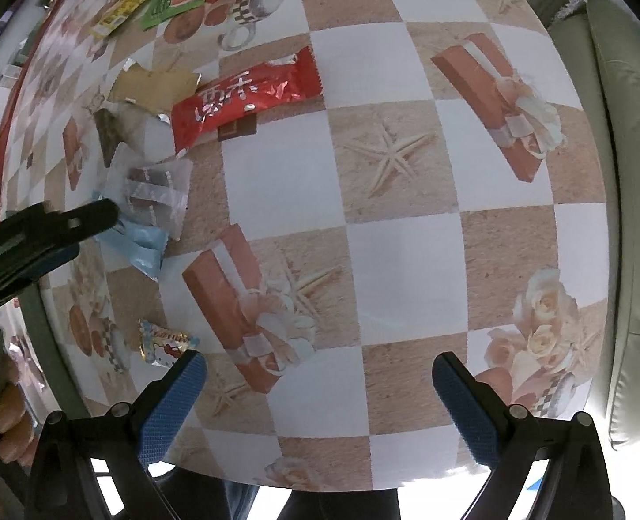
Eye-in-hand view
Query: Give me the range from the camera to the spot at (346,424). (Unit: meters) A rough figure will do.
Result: 0.15 m
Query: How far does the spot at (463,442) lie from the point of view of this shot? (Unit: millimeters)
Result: 137 mm
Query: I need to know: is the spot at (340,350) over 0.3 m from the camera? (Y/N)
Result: N
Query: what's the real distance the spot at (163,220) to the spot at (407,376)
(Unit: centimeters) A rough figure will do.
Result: 18 cm
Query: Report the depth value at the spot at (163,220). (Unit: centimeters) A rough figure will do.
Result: 16 cm
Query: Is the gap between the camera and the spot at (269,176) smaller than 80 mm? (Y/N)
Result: N
